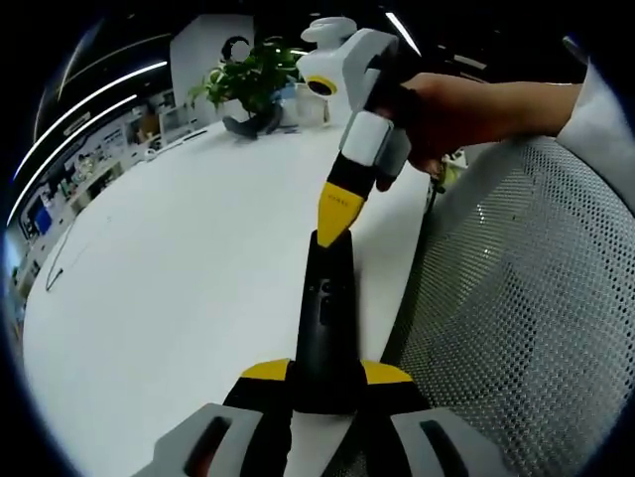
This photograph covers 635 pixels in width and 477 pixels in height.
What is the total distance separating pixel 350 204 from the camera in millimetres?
125

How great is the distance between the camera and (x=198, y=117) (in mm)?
1924

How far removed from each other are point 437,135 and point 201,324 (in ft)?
0.750

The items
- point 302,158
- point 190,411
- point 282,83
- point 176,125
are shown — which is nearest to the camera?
point 190,411

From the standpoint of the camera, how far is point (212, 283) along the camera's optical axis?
0.543 feet

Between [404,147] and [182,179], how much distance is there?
1.412ft

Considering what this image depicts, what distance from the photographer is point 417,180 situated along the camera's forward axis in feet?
0.958

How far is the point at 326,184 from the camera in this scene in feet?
0.405

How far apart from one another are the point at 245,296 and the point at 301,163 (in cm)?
25.9

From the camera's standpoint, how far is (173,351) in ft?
0.391

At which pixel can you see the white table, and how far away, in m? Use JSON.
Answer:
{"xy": [179, 298], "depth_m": 0.153}

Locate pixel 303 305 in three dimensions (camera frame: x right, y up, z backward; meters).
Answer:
(-0.017, -0.031, -0.129)

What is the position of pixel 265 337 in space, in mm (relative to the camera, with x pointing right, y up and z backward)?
(-45, -57, -135)

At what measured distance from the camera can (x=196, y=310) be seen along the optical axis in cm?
14.6

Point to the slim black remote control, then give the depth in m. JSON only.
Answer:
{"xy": [325, 323], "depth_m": 0.113}

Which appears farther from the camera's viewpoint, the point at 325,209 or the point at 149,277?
the point at 149,277

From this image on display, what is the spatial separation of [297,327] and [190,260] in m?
0.136

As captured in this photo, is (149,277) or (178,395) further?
(149,277)

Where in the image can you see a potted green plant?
[253,79]

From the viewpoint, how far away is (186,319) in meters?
0.140
